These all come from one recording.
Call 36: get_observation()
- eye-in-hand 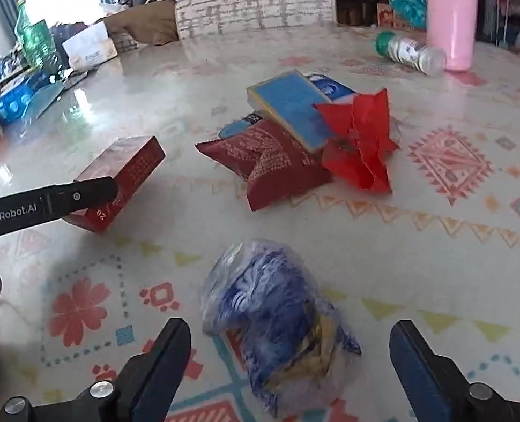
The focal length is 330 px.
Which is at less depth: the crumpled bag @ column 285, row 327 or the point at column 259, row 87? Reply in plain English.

The crumpled bag @ column 285, row 327 is nearer the lens.

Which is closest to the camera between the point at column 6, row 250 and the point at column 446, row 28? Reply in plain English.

The point at column 6, row 250.

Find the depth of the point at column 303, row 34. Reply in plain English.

The point at column 303, row 34 sits about 560 mm away.

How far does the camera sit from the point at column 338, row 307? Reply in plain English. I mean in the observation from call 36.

159 mm, roughly.

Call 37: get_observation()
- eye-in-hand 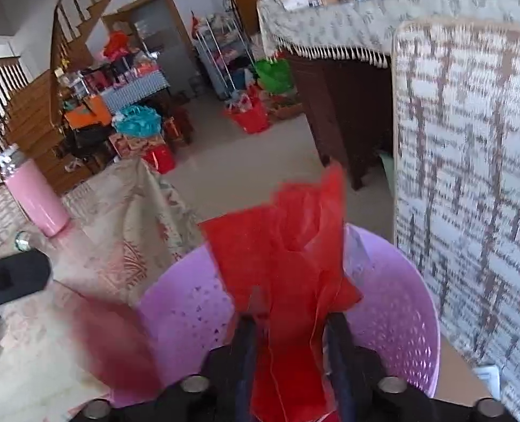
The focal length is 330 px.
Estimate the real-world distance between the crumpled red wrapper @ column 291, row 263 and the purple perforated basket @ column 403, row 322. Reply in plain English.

Around 127 mm, point to point.

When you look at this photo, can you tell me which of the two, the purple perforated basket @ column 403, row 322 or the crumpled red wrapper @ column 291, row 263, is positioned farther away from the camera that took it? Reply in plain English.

That would be the purple perforated basket.

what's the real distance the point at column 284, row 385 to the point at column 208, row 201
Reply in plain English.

Around 1948 mm, point to point.

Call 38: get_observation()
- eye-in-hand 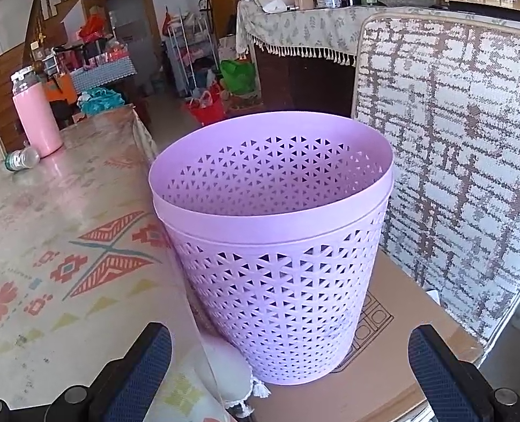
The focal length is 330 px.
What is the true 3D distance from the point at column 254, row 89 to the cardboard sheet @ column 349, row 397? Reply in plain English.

Around 2990 mm, point to point.

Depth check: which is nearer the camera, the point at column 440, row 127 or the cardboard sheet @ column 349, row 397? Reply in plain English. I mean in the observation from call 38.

The cardboard sheet @ column 349, row 397 is closer to the camera.

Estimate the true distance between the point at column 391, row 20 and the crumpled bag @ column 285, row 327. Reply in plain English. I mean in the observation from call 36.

They're about 2629 mm apart.

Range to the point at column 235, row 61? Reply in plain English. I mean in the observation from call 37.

About 3691 mm.

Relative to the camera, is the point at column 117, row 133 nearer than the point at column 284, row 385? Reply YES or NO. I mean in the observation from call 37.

NO

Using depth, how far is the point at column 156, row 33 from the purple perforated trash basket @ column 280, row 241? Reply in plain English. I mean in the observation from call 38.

About 5140 mm, straight-line.

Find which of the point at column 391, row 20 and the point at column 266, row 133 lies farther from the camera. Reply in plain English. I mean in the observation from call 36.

The point at column 391, row 20 is farther.

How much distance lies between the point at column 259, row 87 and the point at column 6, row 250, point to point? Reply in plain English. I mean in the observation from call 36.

Around 291 mm, point to point.

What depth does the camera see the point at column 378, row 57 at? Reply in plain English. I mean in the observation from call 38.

483 mm from the camera.

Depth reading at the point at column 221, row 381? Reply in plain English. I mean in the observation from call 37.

About 82 mm.

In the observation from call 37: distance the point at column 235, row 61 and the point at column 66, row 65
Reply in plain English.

Around 1967 mm.

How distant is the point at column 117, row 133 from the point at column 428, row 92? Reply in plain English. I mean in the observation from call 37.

My estimate is 2670 mm.

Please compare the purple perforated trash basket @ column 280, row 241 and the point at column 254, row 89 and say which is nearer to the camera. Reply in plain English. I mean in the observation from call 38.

The purple perforated trash basket @ column 280, row 241 is the nearer one.

